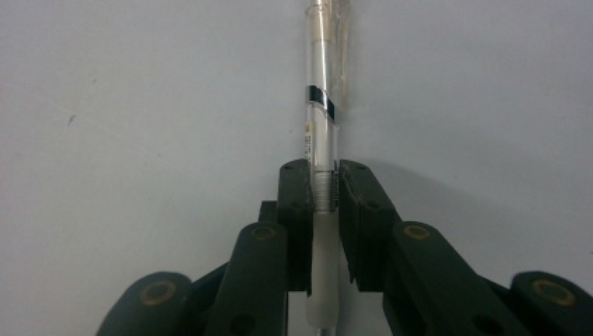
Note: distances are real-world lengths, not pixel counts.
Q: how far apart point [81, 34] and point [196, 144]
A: 6.9cm.
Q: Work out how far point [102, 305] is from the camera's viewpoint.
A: 12.5cm.
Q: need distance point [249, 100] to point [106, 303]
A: 10.2cm.
